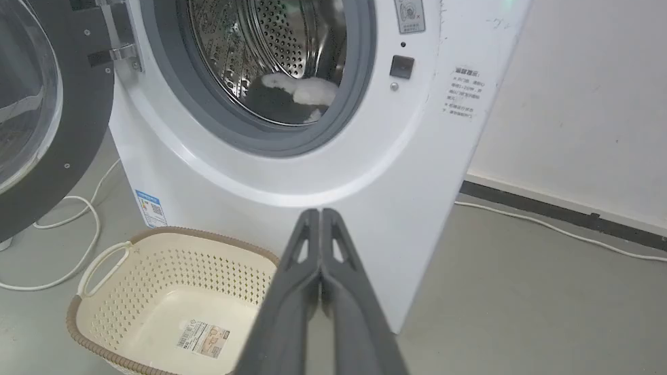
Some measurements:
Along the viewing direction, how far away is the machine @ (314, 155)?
47.4 cm.
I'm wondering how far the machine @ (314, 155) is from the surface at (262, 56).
31.7 cm.
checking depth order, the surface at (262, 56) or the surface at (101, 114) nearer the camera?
The surface at (101, 114).
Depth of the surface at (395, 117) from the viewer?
39.5 cm.
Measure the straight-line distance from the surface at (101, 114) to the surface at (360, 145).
39.0 cm.
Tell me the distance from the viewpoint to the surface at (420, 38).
34.3 cm.
